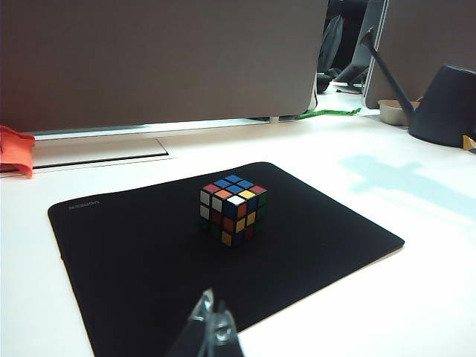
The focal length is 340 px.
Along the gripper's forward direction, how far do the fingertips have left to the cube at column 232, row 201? 24.6 cm
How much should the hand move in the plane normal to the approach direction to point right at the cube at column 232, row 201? 0.6 cm left and 12.1 cm down
